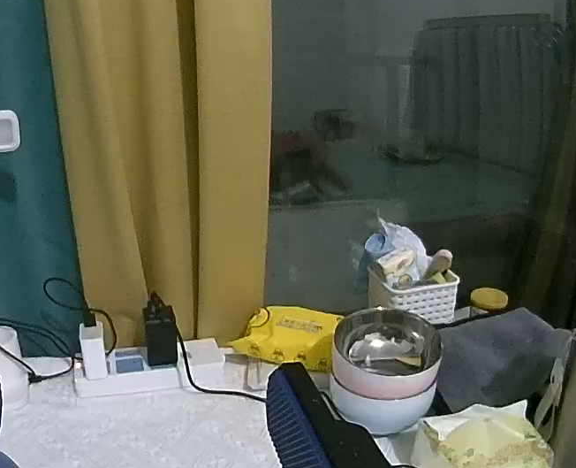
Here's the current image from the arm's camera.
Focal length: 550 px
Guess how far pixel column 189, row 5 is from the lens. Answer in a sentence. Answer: Measured from the camera, pixel column 189, row 5 is 22.5 inches away.
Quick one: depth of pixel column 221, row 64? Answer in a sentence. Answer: Measured from the camera, pixel column 221, row 64 is 22.1 inches away.
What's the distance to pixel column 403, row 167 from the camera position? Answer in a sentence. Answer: The range from the camera to pixel column 403, row 167 is 40.9 inches.
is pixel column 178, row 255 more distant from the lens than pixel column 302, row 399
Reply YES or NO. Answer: YES
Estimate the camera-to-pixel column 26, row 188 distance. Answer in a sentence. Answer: The camera is separated from pixel column 26, row 188 by 24.8 inches.
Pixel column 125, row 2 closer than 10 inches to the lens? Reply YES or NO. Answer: NO
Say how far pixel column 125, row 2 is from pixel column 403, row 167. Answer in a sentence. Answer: Taking depth into account, pixel column 125, row 2 and pixel column 403, row 167 are 25.4 inches apart.
